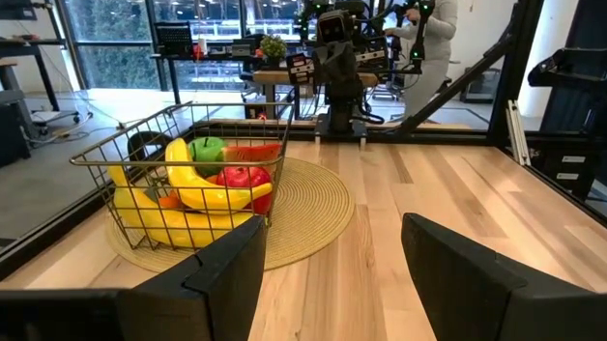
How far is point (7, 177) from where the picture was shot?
2616 mm

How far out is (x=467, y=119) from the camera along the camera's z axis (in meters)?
3.921

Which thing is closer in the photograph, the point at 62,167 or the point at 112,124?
the point at 62,167

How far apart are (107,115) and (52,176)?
1.552 meters

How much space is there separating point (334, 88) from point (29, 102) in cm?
471.6

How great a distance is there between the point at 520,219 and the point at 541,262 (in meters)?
0.096

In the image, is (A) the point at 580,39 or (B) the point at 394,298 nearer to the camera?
(B) the point at 394,298

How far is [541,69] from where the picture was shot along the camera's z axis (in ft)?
2.920

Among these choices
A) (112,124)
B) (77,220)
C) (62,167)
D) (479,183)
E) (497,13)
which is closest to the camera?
(77,220)

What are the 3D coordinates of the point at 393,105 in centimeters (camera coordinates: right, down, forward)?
(103.1, -73.8, 356.8)

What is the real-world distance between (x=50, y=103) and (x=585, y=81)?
469.8cm

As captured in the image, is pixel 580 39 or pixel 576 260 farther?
pixel 580 39

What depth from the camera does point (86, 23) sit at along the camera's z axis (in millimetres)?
4312

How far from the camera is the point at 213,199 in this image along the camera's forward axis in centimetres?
35.4

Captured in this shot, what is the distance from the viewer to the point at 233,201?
35.9cm

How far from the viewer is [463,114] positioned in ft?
13.671

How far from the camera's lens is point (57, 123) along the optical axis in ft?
12.194

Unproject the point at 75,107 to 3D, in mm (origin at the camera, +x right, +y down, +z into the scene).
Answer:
(-2996, -828, 4098)

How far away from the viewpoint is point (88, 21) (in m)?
4.300

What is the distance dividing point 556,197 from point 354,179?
32.8 cm

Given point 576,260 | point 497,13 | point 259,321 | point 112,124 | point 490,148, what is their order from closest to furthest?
point 259,321, point 576,260, point 490,148, point 497,13, point 112,124

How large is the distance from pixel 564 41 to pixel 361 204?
370.8 centimetres

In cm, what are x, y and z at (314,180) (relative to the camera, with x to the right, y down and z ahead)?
(2.0, 1.7, 56.1)
